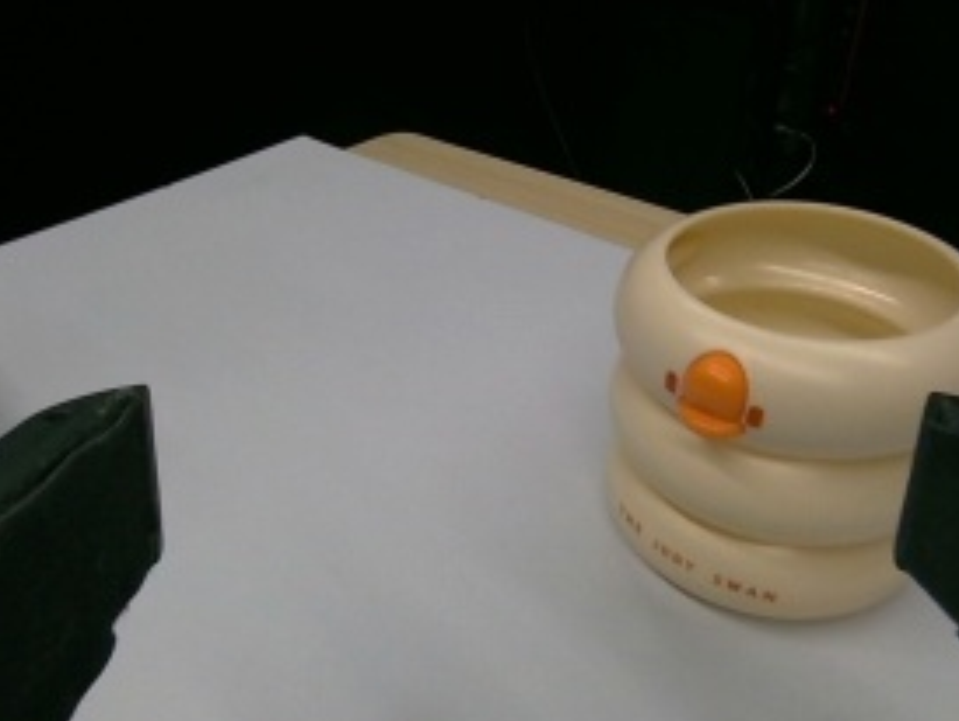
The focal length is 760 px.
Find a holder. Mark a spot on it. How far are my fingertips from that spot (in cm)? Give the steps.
Where the fingertips would meet: at (510, 397), depth ≈ 11.2 cm
Holder: at (810, 407), depth ≈ 18.1 cm
Forward = object depth − fingertip depth = 18.1 − 11.2 = 6.9 cm
Right of the fingertips ≈ 7.7 cm
Down from the fingertips ≈ 0.7 cm
Total distance = √(forward² + right² + down²) = √(6.9² + 7.7² + 0.7²) = 10.4 cm
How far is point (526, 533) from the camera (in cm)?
26.6
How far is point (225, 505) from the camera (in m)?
0.29
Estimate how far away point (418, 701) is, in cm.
21.8
